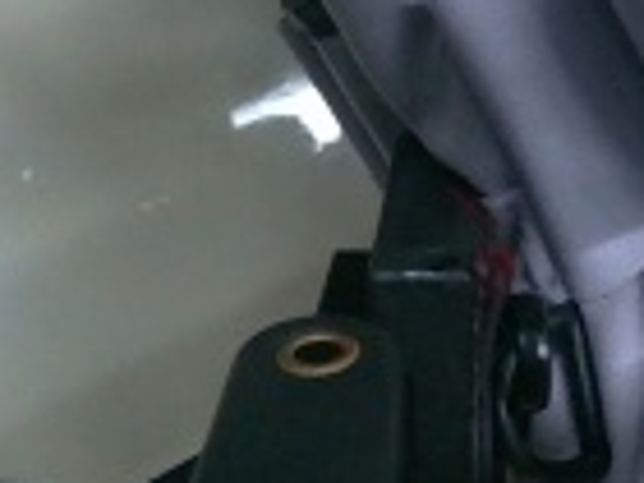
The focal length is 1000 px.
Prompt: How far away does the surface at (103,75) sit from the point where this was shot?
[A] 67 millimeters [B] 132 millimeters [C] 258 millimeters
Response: C

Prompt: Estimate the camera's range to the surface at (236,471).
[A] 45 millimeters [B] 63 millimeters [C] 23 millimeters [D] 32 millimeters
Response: B

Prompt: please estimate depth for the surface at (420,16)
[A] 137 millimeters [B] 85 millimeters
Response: B

